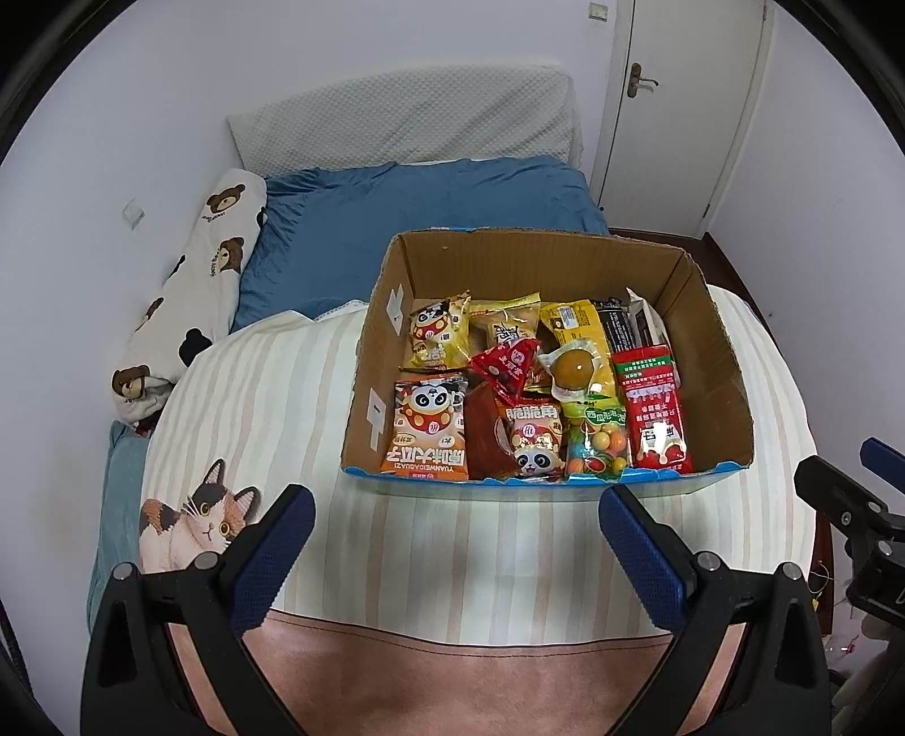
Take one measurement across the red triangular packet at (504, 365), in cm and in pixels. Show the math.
Actual size ≈ 5.5 cm
Edge pixels: (474, 355), (529, 374)
Size in pixels = √((529 - 474)² + (374 - 355)²) = 58 px
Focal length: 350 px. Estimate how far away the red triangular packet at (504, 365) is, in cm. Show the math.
Depth = focal length × actual size / size in pixels = 350 × 5.5 / 58 = 33.2 cm
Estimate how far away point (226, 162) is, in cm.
110.3
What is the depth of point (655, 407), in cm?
29.4
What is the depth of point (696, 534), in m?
0.268
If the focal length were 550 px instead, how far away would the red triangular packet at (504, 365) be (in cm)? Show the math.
Depth = focal length × actual size / size in pixels = 550 × 5.5 / 58 = 52.2 cm
